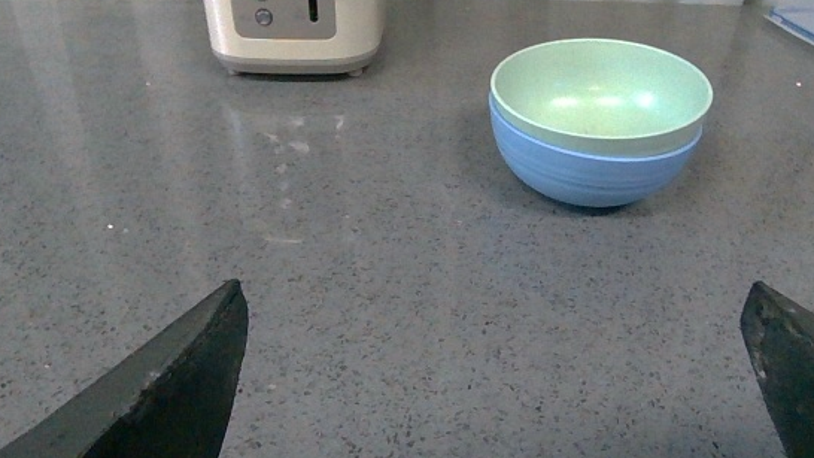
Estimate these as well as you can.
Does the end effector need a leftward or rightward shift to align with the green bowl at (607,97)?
right

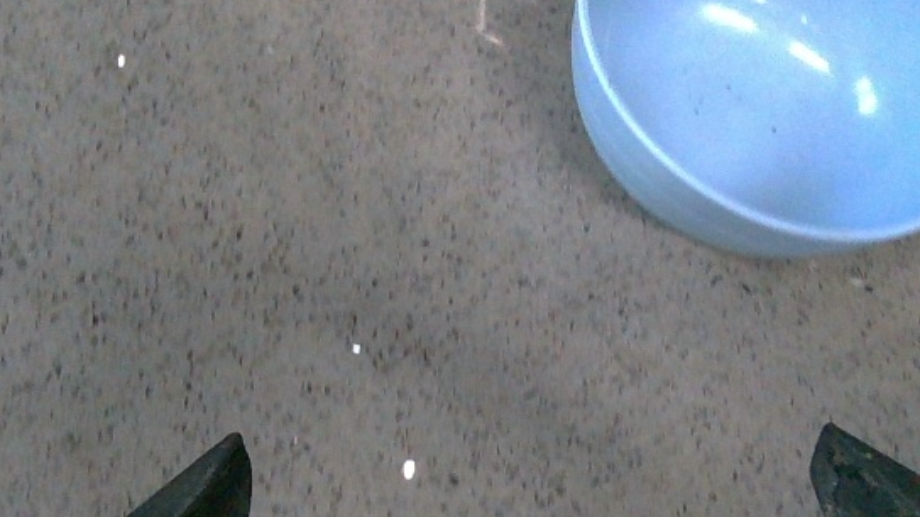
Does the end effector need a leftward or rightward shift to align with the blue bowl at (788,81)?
right

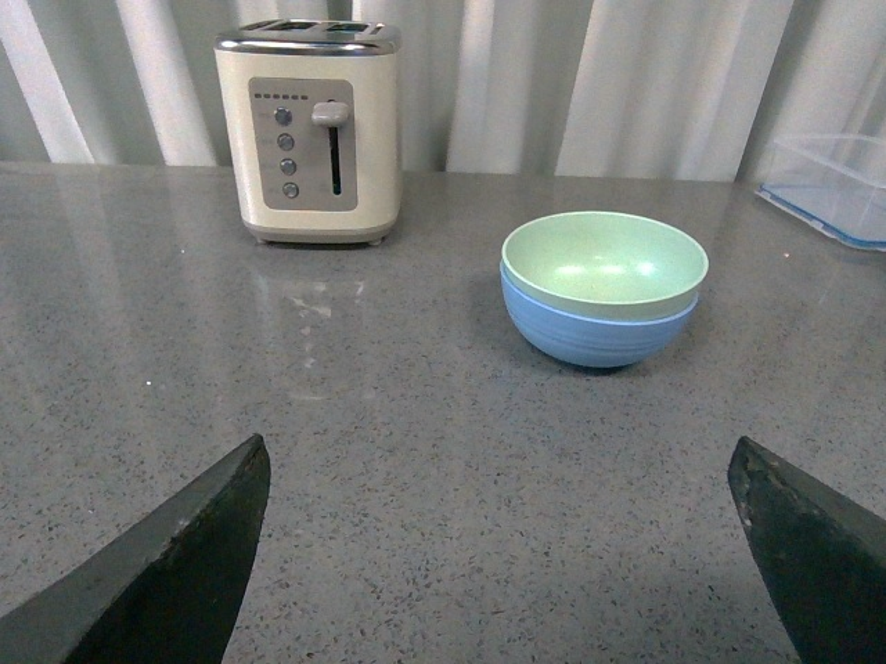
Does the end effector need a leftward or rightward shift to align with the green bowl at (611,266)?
right

